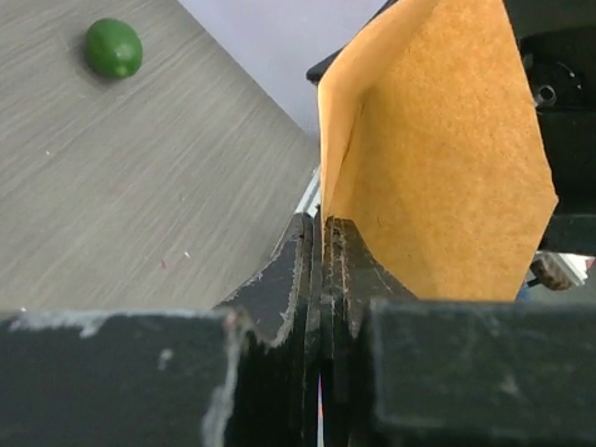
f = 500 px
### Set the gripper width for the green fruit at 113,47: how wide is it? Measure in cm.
6.5 cm.

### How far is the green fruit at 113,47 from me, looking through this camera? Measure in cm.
60.4 cm.

